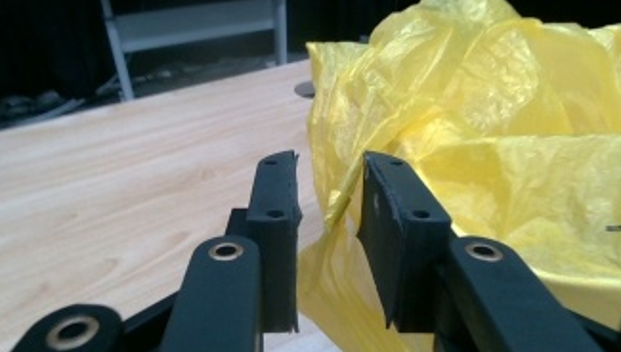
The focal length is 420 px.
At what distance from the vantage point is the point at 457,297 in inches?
2.73

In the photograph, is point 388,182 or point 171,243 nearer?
point 388,182

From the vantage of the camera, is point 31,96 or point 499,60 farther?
point 31,96

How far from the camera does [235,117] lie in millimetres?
428

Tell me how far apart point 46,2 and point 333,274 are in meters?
1.920

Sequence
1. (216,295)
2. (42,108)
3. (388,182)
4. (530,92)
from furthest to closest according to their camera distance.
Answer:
(42,108) > (530,92) > (388,182) > (216,295)

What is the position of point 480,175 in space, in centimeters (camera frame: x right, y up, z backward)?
(6.7, 0.0, -16.8)

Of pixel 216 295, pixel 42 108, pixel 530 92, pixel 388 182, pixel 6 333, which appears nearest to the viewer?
pixel 216 295

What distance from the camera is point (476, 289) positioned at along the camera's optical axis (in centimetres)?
6.4

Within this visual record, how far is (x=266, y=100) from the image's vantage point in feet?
1.511

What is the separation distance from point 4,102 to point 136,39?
673mm

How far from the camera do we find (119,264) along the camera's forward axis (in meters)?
0.268

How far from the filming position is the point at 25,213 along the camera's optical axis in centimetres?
30.5

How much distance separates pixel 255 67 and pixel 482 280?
84.99 inches

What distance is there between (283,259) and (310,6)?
2.292 m

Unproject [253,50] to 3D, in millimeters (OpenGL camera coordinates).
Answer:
(-304, 659, -2155)

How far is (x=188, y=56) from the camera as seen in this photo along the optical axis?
2069mm

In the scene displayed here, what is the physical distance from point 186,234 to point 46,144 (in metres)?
0.199

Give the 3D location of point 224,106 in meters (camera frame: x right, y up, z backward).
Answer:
(-0.094, 0.076, -0.448)

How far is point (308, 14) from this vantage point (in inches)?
86.63

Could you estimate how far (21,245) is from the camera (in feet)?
0.914

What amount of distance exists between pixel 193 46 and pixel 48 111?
74.1 cm

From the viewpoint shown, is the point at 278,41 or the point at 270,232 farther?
the point at 278,41
